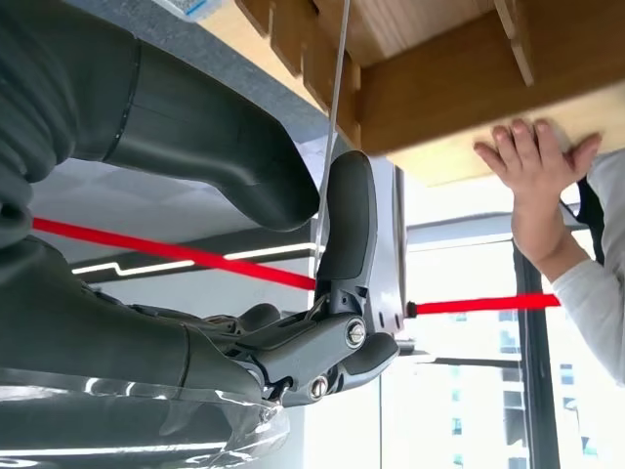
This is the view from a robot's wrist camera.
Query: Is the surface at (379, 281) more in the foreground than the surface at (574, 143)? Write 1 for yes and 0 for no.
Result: 0
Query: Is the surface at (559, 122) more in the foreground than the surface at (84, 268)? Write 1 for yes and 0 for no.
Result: 1
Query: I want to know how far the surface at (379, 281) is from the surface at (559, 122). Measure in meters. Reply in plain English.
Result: The 3D distance between the surface at (379, 281) and the surface at (559, 122) comes to 0.94 meters.
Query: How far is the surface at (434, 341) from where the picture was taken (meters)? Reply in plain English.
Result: The z-distance from the camera to the surface at (434, 341) is 3.78 meters.
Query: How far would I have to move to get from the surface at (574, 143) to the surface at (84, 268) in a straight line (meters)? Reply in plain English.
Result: The surface at (574, 143) and the surface at (84, 268) are 6.50 meters apart.
